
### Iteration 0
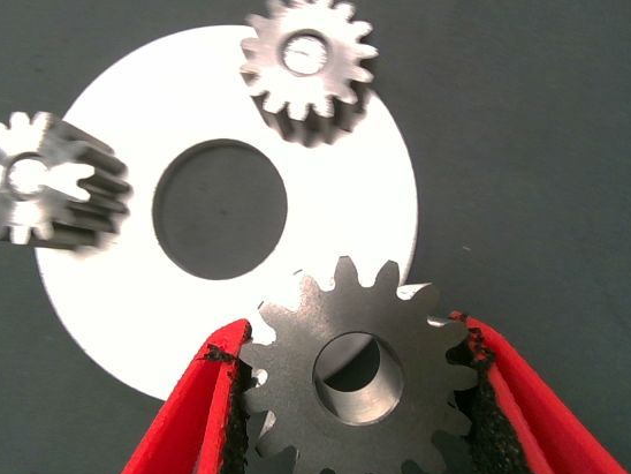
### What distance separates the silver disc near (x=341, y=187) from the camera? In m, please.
0.15

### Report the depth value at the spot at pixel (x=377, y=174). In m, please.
0.15

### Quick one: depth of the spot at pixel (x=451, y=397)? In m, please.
0.08


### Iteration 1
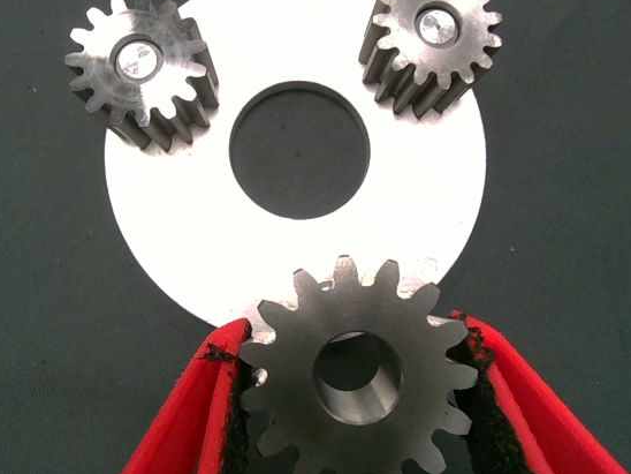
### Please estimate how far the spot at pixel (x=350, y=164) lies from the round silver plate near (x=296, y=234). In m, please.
0.03

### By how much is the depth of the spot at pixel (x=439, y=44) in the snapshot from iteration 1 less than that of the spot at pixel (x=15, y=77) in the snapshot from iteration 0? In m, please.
0.03


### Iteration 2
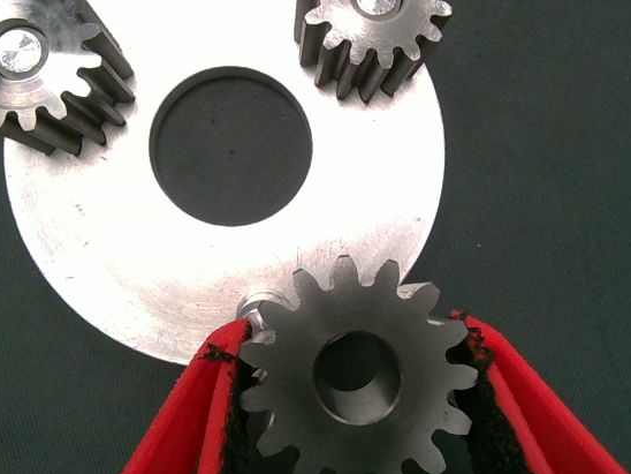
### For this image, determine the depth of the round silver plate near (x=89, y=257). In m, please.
0.13


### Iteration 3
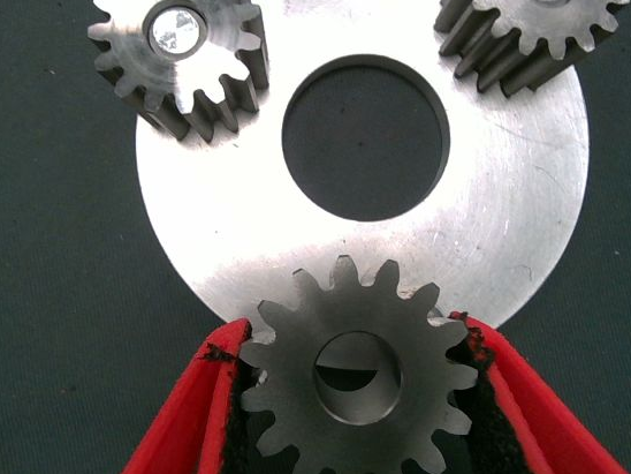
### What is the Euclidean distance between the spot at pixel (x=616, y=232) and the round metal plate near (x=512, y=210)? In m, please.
0.04

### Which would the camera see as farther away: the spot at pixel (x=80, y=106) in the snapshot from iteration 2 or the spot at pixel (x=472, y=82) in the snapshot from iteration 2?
spot at pixel (x=472, y=82) in the snapshot from iteration 2

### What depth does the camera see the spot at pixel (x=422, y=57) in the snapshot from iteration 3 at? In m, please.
0.13

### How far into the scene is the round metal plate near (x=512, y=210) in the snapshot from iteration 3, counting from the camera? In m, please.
0.13

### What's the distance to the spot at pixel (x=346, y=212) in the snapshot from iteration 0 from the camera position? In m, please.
0.15

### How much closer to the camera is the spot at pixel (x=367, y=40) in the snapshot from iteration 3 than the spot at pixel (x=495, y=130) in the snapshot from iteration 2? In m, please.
0.02

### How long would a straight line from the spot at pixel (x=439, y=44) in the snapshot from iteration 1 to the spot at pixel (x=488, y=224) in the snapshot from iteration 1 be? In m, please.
0.07

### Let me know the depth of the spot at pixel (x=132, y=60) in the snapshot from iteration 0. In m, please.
0.16

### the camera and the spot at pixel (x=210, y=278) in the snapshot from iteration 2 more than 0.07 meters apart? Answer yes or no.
yes

